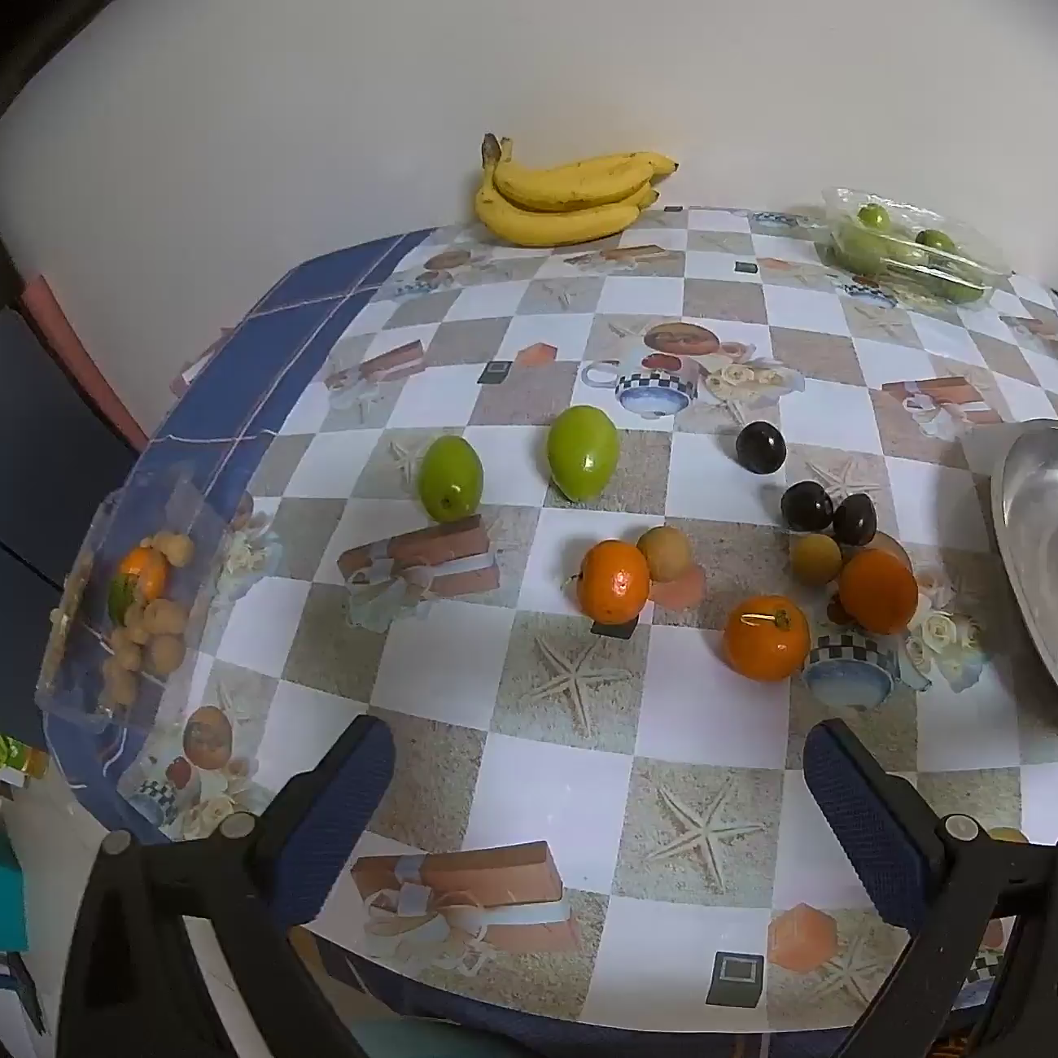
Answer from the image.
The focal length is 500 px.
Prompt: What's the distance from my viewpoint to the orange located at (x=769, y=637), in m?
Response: The depth is 0.192 m.

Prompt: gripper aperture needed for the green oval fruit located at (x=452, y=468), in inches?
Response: I'd say 1.4 in.

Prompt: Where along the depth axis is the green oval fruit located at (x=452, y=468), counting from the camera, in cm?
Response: 25.4 cm.

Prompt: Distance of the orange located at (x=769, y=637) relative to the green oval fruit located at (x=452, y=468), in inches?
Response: They're about 7.0 in apart.

